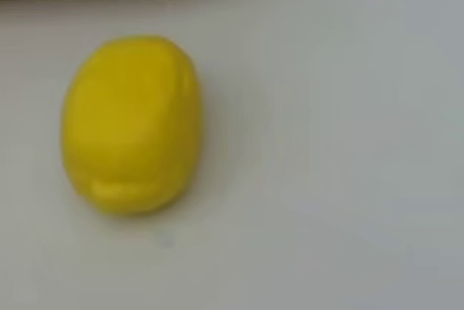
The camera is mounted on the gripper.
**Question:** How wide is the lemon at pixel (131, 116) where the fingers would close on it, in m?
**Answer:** 0.060

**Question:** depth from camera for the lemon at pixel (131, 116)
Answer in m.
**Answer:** 0.422

